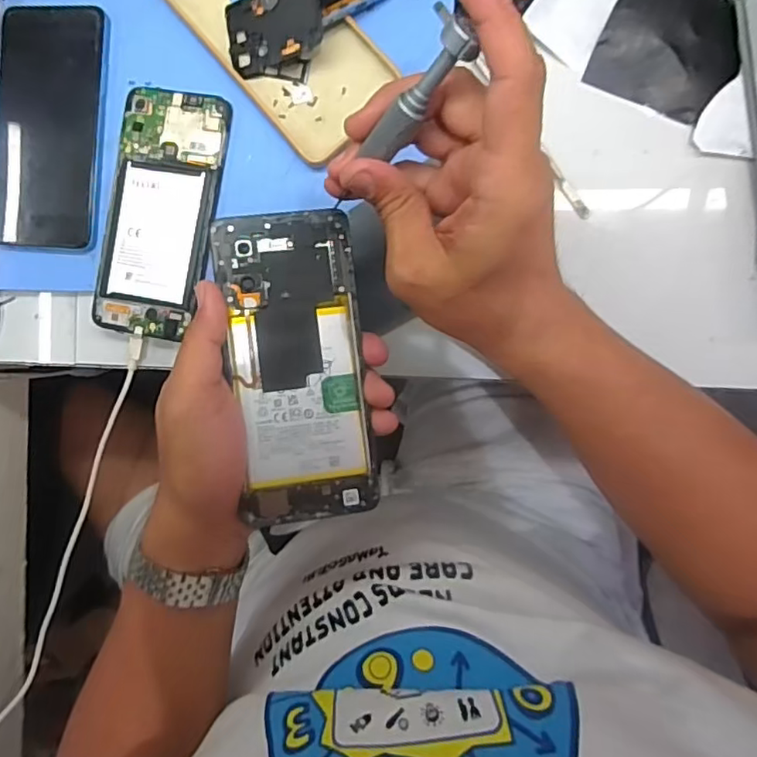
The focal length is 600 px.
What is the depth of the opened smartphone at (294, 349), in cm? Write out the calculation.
Opposite edges: (276, 212), (314, 519)
Real span across the view ~ 16.7 cm
Span in pixels = sqrt((314 - 276)**2 + (519 - 212)**2) = 309 px
Distance = focal length * real span / span in pixels = 600 * 16.7 / 309 = 32.4 cm
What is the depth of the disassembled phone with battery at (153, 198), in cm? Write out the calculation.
Opposite edges: (182, 93), (142, 336)
Real span across the view ~ 16.5 cm
Span in pixels = sqrt((182 - 142)**2 + (336 - 93)**2) = 246 px
Distance = focal length * real span / span in pixels = 600 * 16.5 / 246 = 40.2 cm
